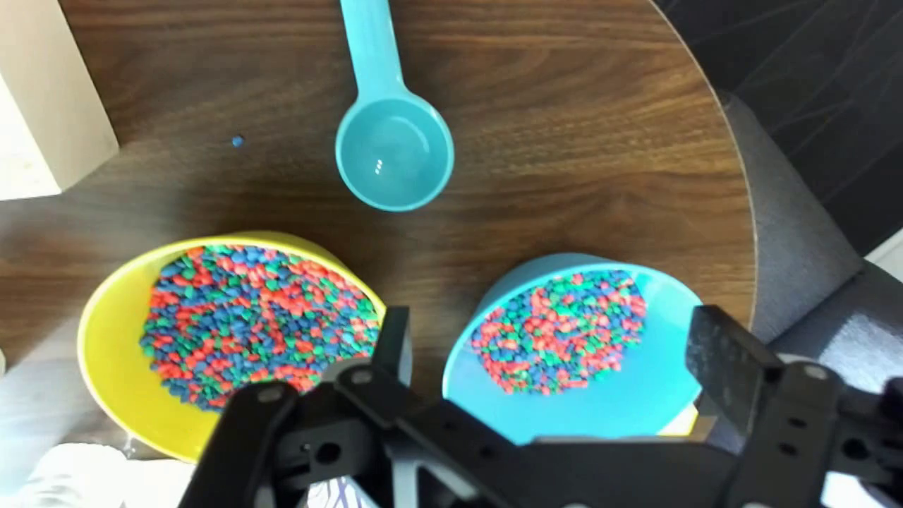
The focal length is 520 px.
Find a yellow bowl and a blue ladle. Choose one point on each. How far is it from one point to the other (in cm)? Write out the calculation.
Yellow bowl: at (112, 345), depth ≈ 28.5 cm
Blue ladle: at (396, 154), depth ≈ 28.6 cm
Gap in the image plane ≈ 18.9 cm
Depth gap = 28.6 − 28.5 = 0.1 cm
Distance = √(gap in the image plane² + depth gap²) = √(18.9² + 0.1²) = 18.9 cm
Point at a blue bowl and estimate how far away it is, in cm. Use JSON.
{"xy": [628, 399], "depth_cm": 37.9}
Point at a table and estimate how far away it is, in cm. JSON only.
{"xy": [599, 141], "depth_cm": 31.5}
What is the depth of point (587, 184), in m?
0.329
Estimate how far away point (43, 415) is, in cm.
38.2
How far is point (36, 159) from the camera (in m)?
0.226
